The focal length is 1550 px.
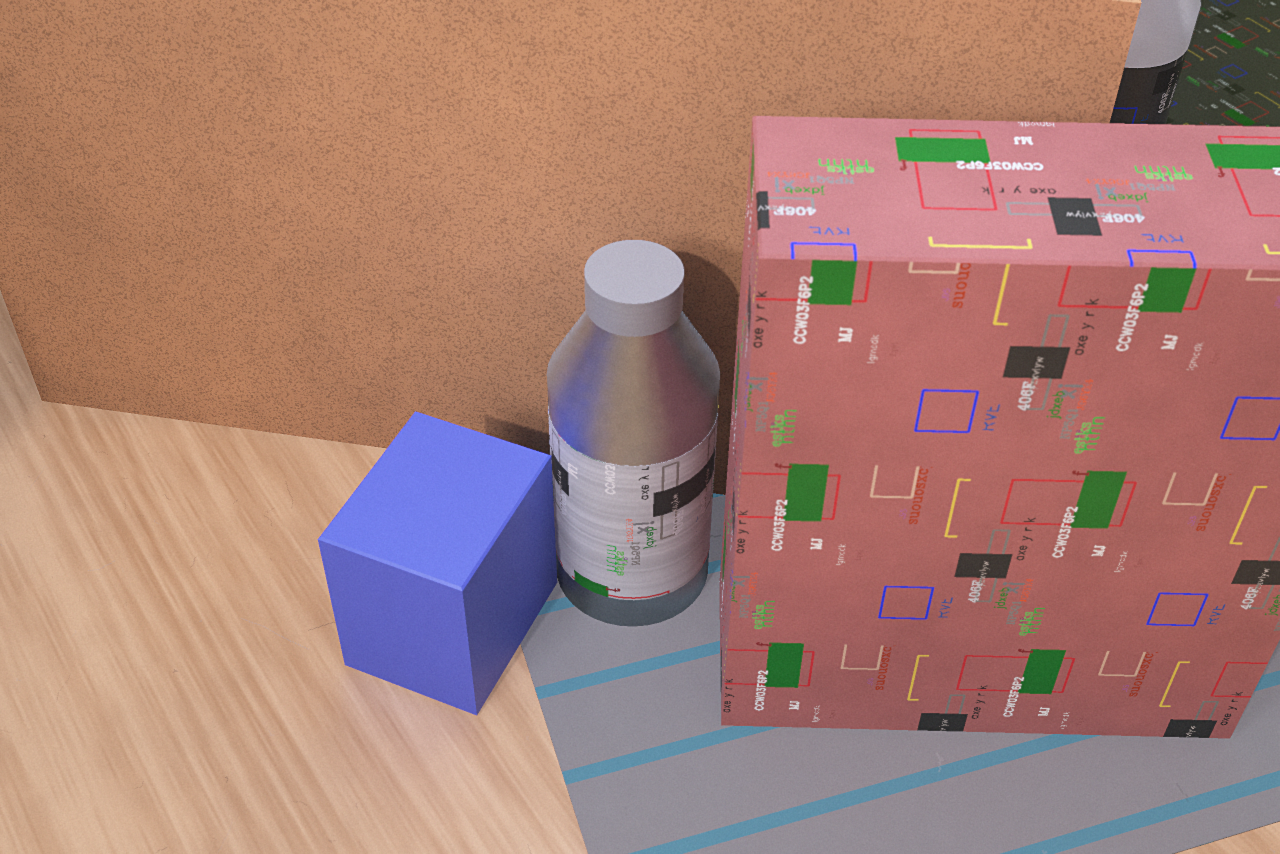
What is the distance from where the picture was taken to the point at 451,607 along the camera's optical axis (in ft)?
1.570

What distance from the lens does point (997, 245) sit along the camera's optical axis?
0.376 meters

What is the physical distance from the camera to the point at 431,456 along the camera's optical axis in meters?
0.508

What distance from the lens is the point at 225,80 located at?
49.3cm

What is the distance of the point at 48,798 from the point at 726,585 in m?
0.228

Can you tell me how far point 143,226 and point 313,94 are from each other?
95mm

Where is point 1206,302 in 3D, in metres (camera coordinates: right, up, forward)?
(0.139, 0.031, 0.379)

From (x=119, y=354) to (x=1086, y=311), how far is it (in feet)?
1.230

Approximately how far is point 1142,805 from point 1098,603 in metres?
0.079

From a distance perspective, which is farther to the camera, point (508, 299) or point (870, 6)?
point (508, 299)

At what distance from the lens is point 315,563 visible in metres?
0.564

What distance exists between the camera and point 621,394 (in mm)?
472

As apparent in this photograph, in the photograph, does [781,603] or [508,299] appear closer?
[781,603]

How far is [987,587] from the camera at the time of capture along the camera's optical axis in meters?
0.460

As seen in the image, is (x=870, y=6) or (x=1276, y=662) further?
(x=1276, y=662)

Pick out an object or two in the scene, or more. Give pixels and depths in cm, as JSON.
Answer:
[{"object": "bottle", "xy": [633, 441], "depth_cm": 47.8}]

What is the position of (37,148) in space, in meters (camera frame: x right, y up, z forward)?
(-0.205, 0.095, 0.527)

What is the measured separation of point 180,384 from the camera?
599 millimetres
